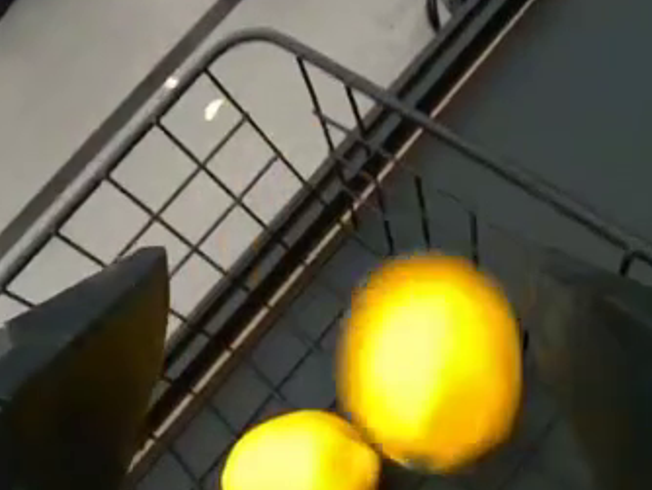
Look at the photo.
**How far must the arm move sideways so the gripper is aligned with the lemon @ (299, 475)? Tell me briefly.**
0.008 metres left or so.

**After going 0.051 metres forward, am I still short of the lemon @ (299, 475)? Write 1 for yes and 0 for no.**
1

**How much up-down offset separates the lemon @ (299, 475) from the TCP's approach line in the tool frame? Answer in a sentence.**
I'd say 0.134 metres down.

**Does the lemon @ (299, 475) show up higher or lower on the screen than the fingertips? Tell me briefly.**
The lemon @ (299, 475) is lower in the photo.

